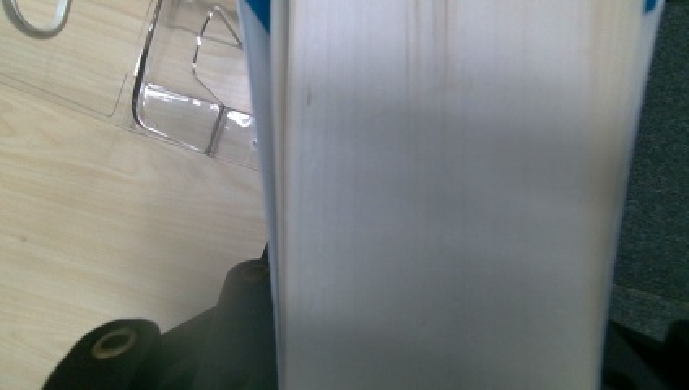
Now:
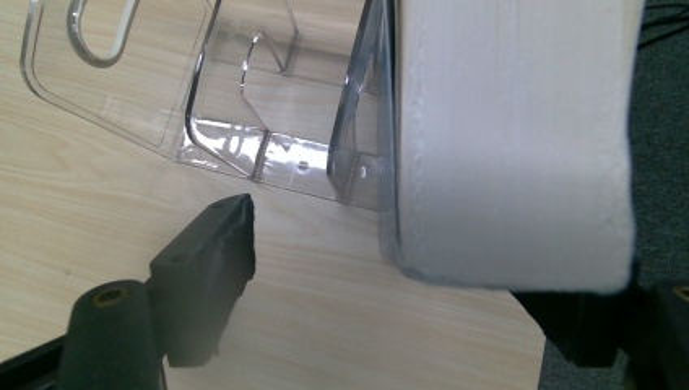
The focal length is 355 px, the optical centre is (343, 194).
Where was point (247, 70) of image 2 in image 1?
[202, 43]
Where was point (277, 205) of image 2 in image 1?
[234, 179]
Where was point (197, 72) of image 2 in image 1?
[149, 40]
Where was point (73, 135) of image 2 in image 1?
[19, 99]
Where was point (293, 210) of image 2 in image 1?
[249, 184]
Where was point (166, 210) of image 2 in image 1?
[123, 180]
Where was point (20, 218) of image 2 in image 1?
out of view
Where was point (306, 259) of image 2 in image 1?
[261, 230]
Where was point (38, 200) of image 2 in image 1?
out of view
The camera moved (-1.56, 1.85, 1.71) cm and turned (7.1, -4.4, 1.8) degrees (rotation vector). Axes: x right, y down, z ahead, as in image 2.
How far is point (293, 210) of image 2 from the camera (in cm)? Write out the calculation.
Match in image 1: (249, 184)
Lens distortion: small
Without the rotation = (249, 184) rotated by (-7.1, 4.4, -1.8) degrees = (278, 230)
Disparity in y = 230 − 210 = 20 px
Pixels from centre = 230 − 194 = 36 px
Depth = (focal length × move down − pixels from centre × move ahead) / disparity = (355 × 1.85 − 36 × 1.71) / 20 = (656.75 − 61.56) / 20 = 595.19 / 20 = 29.8 cm
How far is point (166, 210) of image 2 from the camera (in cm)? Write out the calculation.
Match in image 1: (123, 180)
Lens distortion: small
Without the rotation = (123, 180) rotated by (-7.1, 4.4, -1.8) degrees = (159, 230)
Disparity in y = 230 − 210 = 20 px
Pixels from centre = 230 − 194 = 36 px
Depth = (focal length × move down − pixels from centre × move ahead) / disparity = (355 × 1.85 − 36 × 1.71) / 20 = (656.75 − 61.56) / 20 = 595.19 / 20 = 29.8 cm
